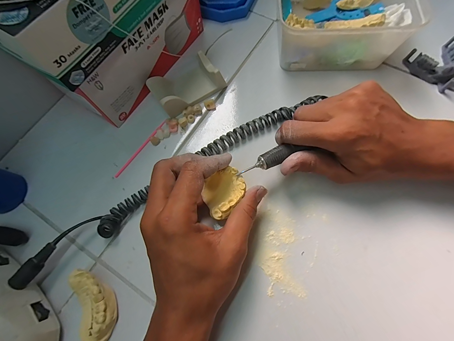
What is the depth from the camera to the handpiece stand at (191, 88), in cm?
29.6
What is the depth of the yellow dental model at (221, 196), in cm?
23.1
